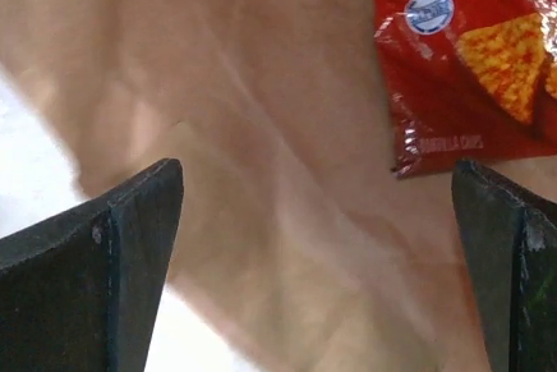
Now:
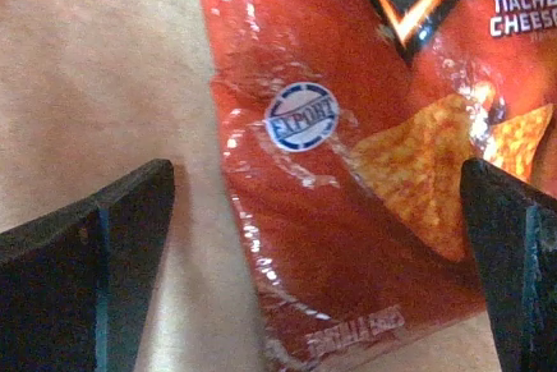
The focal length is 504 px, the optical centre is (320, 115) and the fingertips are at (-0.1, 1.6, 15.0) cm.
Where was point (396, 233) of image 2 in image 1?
[484, 99]
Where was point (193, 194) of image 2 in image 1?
[356, 54]
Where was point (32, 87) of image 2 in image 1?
out of view
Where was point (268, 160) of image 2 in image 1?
[404, 37]
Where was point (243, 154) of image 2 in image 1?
[388, 32]
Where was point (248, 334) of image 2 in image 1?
[384, 137]
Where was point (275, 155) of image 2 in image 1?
[409, 34]
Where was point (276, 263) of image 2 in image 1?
[405, 98]
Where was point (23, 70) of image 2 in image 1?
out of view
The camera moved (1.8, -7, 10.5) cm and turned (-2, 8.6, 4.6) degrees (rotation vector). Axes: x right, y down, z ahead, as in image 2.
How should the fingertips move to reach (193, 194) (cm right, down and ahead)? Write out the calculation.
In image 1: (356, 54)
Lens distortion: small
Without the rotation = (356, 54) rotated by (2, -8.6, -4.6) degrees = (275, 36)
Parallax in y = 36 - 194 = -158 px
Pixels from centre = 36 - 115 = -79 px
Depth = (focal length * move down - pixels from centre * move ahead) / parallax = (504 * (-7) - (-79) * 10.5) / (-158) = (-3528 - (-829.5)) / (-158) = -2698.5 / (-158) = 17.1 cm
Right of the camera = (x - centre x) * depth / focal length = (193 - 320) * 17.1 / 504 = -4.3 cm
Down from the camera = (y - centre y) * depth / focal length = (194 - 115) * 17.1 / 504 = 2.7 cm
From the fingertips = (right, down, depth) - fingertips = (-4.3, 2.7, 17.1) - (-0.1, 1.6, 15.0) = (-4.2, 1.1, 2.1) cm
Would the fingertips close on that exact spot? no
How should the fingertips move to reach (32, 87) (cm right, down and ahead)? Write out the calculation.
In image 1: out of view, so can't triangulate
Depth by eye: about 15.7 cm
Right of the camera = (x - centre x) * depth / focal length = (32 - 320) * 15.7 / 504 = -9.0 cm
Down from the camera = (y - centre y) * depth / focal length = (87 - 115) * 15.7 / 504 = -0.9 cm
From the fingertips = (right, down, depth) - fingertips = (-9.0, -0.9, 15.7) - (-0.1, 1.6, 15.0) = (-8.9, -2.5, 0.7) cm
Would the fingertips close on that exact spot? no
